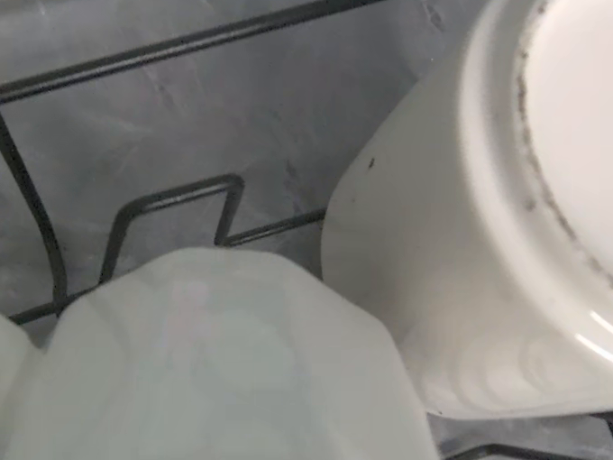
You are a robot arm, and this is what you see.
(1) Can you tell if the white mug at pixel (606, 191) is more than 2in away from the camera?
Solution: yes
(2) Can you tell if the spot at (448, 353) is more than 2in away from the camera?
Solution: yes
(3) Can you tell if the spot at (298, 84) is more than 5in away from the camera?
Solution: yes
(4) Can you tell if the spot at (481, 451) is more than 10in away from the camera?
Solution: no
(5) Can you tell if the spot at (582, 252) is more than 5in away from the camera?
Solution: no
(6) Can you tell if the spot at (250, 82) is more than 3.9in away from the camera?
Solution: yes
